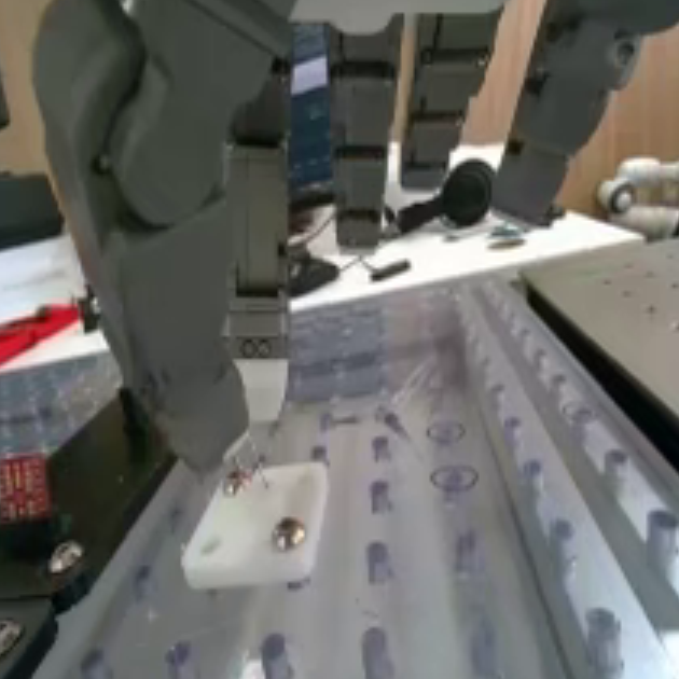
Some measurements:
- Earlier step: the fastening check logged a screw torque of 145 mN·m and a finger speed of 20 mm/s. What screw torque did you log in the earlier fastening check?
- The logged screw torque was 145 mN·m.
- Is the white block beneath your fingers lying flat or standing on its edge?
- Lying flat
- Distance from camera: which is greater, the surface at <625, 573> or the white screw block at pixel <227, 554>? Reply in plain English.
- Ranking the surface at <625, 573> and the white screw block at pixel <227, 554> by depth, the farther comes out as the white screw block at pixel <227, 554>.
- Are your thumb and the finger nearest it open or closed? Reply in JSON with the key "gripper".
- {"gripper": "closed"}
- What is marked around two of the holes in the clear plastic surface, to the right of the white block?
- Thin dark circles
